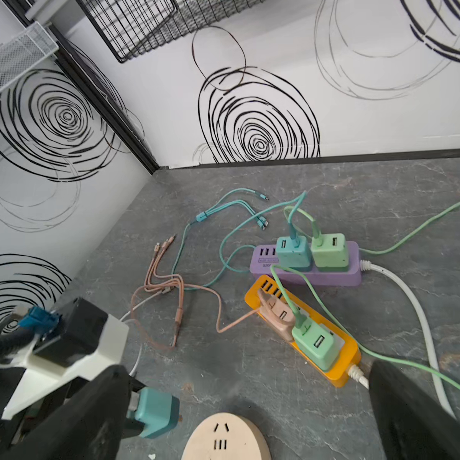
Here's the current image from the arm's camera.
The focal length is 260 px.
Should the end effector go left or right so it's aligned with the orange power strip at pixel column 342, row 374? right
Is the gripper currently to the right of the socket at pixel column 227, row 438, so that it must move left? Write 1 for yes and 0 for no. 1
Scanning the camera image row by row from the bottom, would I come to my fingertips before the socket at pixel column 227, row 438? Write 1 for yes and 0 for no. 0
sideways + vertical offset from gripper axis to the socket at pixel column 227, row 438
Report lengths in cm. left 2 and down 23
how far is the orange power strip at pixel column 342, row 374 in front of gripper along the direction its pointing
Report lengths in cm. 11
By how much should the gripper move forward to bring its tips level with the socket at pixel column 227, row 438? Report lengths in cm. 9
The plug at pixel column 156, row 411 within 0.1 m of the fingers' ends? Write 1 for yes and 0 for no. 0
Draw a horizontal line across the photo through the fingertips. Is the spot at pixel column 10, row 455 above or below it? below
